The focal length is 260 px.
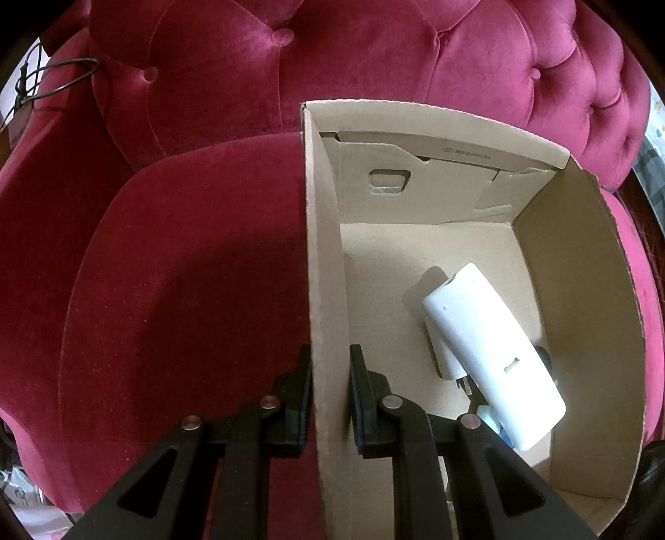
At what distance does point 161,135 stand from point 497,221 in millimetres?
443

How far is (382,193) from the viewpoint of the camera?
18.1cm

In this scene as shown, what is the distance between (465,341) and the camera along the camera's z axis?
132 mm

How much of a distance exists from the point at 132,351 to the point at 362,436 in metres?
0.212

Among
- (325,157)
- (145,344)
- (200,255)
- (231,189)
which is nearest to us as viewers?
(325,157)

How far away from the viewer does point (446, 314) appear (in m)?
0.139

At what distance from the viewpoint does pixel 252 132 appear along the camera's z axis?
288mm

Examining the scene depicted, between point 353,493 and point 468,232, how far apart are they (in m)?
0.241

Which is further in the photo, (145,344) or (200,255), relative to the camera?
(200,255)

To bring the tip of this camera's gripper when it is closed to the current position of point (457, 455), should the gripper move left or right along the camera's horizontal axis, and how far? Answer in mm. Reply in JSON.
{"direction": "right", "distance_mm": 40}

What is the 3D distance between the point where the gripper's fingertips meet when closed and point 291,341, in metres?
0.054

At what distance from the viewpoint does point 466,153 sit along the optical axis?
138mm

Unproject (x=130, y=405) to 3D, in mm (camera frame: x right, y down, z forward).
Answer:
(-170, 103, 153)

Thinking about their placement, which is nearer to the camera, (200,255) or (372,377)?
(372,377)

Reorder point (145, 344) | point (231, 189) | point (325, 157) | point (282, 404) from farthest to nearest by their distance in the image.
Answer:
point (231, 189), point (145, 344), point (325, 157), point (282, 404)

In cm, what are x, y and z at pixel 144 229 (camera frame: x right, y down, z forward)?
(-20.6, -6.4, 22.9)

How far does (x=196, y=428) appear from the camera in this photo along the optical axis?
0.201ft

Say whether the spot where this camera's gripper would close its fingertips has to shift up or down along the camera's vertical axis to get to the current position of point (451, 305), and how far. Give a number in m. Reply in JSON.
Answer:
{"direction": "up", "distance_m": 0.023}

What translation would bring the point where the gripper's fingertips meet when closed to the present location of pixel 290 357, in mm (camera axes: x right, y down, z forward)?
(-26, 16, 43)

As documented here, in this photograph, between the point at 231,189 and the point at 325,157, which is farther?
the point at 231,189

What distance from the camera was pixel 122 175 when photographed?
275 millimetres

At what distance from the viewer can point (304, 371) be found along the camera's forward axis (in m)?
0.093

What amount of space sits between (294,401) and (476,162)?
186 mm

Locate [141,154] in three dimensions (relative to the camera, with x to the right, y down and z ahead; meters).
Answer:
(-0.290, -0.204, 0.278)

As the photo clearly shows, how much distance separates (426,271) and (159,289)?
23.6 centimetres

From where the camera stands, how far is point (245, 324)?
0.184m

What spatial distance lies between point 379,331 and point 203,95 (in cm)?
34.0
